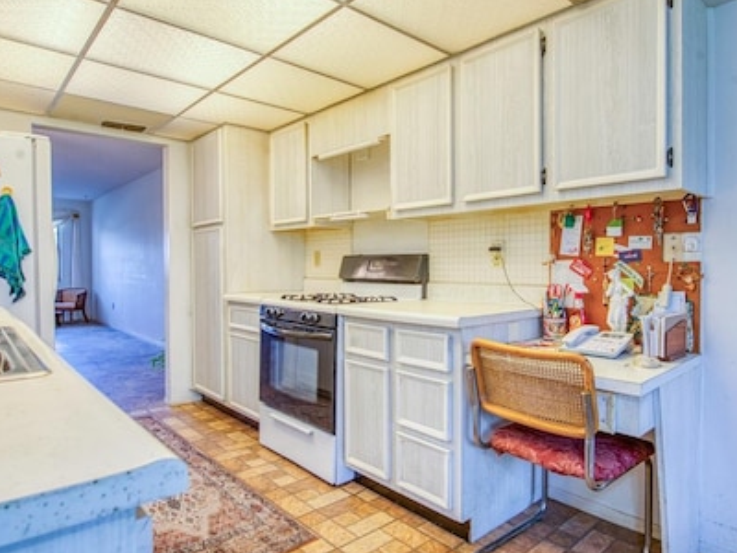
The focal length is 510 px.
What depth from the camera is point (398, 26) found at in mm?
2289

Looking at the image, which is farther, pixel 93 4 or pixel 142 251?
pixel 142 251

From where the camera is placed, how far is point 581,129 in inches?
78.0

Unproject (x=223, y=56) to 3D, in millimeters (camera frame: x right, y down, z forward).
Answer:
(-726, -1130, 2711)

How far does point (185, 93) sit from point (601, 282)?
8.79ft

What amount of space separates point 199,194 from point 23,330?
2.50m

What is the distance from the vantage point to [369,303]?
2.79 m

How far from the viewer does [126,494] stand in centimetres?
62

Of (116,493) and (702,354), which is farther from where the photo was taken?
(702,354)

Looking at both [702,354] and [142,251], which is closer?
[702,354]

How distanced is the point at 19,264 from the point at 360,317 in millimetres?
1756

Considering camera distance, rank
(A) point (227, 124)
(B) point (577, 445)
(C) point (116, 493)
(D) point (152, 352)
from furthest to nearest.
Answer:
(D) point (152, 352) > (A) point (227, 124) > (B) point (577, 445) > (C) point (116, 493)

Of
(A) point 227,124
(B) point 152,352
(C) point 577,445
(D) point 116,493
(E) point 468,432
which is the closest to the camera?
(D) point 116,493

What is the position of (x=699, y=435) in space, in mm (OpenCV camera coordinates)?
(1340, 646, 1943)

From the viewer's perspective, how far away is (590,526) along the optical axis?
7.35ft

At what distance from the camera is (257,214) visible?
162 inches

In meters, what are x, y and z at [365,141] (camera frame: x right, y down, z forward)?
(0.00, -0.84, 3.18)

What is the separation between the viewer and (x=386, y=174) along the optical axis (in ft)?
11.0

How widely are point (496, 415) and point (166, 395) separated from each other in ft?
10.8

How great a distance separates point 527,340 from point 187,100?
2614 mm

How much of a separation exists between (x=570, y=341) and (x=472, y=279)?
93 cm

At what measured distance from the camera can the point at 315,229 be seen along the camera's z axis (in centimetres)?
417

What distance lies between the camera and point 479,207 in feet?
7.97
